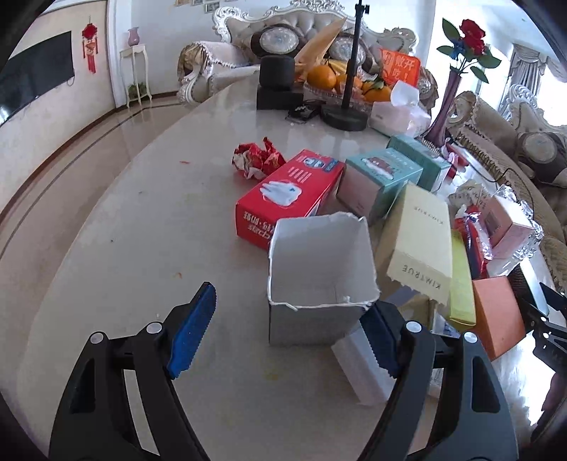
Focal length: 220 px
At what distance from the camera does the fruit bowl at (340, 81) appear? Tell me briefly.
42.1 cm, roughly.
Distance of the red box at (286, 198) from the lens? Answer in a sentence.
I'd estimate 15.1 cm.
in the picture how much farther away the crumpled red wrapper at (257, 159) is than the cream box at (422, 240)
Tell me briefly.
Roughly 8.1 cm.
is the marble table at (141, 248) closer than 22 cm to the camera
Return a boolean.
true
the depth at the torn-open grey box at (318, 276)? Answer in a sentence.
The depth is 13.0 cm.
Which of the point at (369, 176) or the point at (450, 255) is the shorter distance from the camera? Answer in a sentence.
Pretty sure it's the point at (450, 255).
